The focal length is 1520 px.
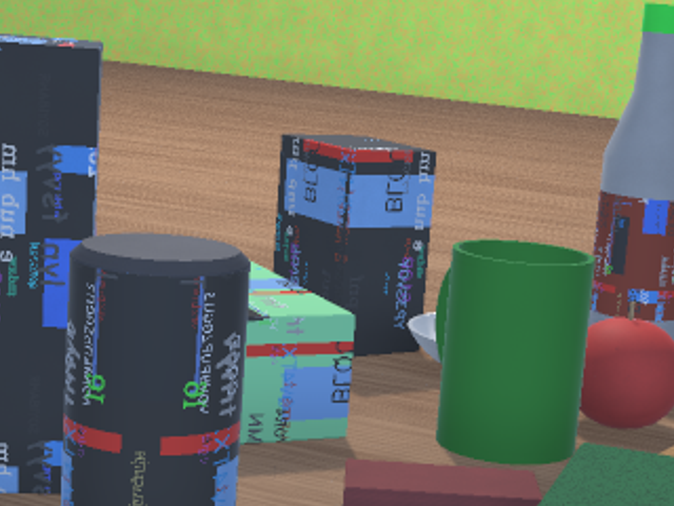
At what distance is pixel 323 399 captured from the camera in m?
0.761

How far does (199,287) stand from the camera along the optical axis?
21.59 inches

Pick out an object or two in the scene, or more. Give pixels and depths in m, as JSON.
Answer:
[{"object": "box", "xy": [357, 230], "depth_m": 0.929}]

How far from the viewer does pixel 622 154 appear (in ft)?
3.001

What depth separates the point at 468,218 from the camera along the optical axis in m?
1.603

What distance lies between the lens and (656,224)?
0.910 m

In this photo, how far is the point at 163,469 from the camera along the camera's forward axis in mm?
556

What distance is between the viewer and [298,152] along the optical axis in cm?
96.8
